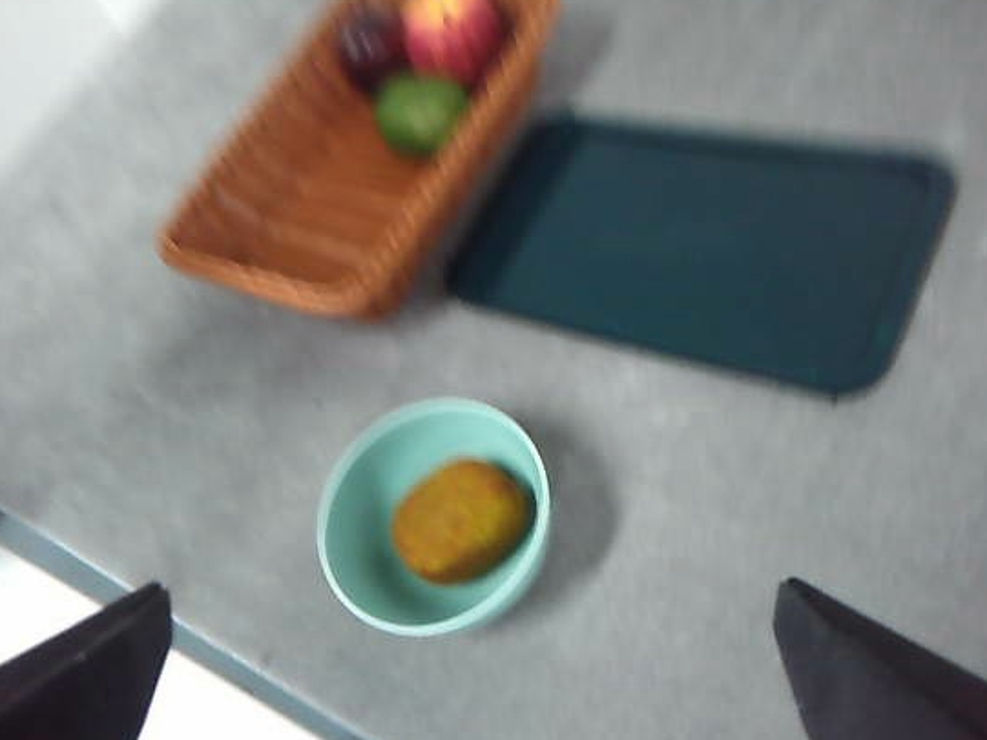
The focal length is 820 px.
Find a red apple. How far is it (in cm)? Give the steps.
Position in the image: (455, 30)
Edge pixels: (403, 13), (501, 42)
Span in the image = √((501 − 403)² + (42 − 13)²) = 102 px
Real span ≈ 7.0 cm
Depth = focal length × real span ÷ span in the image = 820 × 7.0 ÷ 102 = 56.3 cm
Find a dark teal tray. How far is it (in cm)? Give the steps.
Position in the image: (763, 257)
Edge pixels: (502, 182), (916, 285)
Span in the image = √((916 − 502)² + (285 − 182)²) = 427 px
Real span ≈ 26.0 cm
Depth = focal length × real span ÷ span in the image = 820 × 26.0 ÷ 427 = 49.9 cm
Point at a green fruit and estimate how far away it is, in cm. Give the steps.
Position in the image: (418, 106)
Edge pixels: (397, 150), (434, 76)
Span in the image = √((434 − 397)² + (150 − 76)²) = 83 px
Real span ≈ 5.2 cm
Depth = focal length × real span ÷ span in the image = 820 × 5.2 ÷ 83 = 51.4 cm
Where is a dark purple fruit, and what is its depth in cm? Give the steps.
Position in the image: (371, 33)
Edge pixels: (339, 52), (404, 44)
Span in the image = √((404 − 339)² + (52 − 44)²) = 65 px
Real span ≈ 4.8 cm
Depth = focal length × real span ÷ span in the image = 820 × 4.8 ÷ 65 = 60.6 cm
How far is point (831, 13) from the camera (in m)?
0.535
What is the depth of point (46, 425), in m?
0.596
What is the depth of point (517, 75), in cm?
52.6
